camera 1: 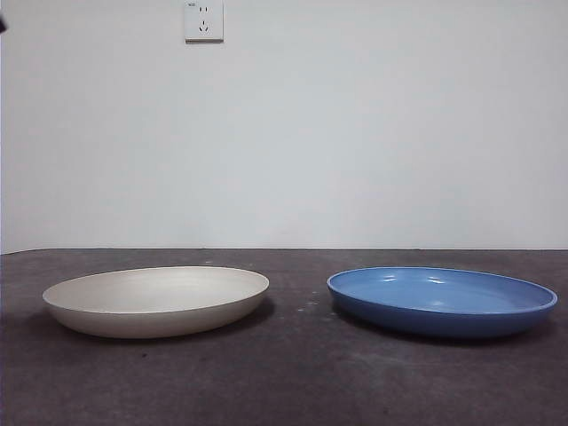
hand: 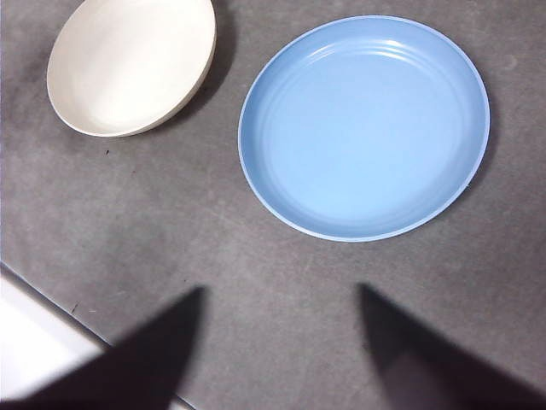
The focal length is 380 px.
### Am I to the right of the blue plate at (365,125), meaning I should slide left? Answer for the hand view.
No

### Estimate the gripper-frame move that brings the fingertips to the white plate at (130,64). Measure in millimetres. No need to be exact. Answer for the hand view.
160 millimetres left, 61 millimetres up, 338 millimetres forward

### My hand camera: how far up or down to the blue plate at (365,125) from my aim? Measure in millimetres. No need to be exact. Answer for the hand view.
14 millimetres up

